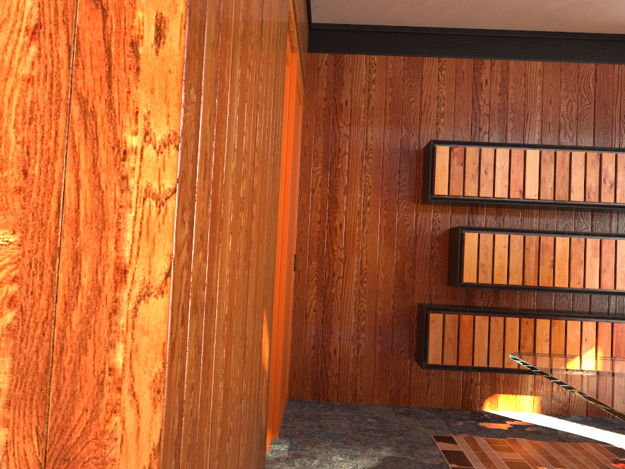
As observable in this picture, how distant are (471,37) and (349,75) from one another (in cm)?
87

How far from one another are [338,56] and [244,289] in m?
3.09

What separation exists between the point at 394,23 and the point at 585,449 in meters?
2.88

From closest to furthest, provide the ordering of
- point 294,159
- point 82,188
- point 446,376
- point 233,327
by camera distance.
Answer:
point 82,188 → point 233,327 → point 294,159 → point 446,376

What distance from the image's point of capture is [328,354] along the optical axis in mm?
4238

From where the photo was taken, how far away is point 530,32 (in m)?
4.26

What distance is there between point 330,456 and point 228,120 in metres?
2.29

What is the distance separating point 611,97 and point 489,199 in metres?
1.20

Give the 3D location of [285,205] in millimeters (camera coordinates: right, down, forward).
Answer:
(-144, -154, 3358)

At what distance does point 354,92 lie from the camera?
430cm

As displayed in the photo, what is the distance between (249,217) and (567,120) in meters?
3.35

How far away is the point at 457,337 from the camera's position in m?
3.94

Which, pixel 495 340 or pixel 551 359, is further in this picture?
pixel 495 340

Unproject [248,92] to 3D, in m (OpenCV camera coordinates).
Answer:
(-0.15, -0.33, 1.46)

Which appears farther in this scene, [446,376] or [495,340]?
[446,376]

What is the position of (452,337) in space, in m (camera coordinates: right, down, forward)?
(0.87, 0.64, 3.91)

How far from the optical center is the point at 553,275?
3937 mm

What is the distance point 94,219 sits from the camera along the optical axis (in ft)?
2.72

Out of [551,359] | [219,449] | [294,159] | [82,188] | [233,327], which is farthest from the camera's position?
[294,159]

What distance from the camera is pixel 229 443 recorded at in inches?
56.3

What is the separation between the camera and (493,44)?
429cm

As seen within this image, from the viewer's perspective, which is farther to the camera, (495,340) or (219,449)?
(495,340)

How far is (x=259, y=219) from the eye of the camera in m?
1.82
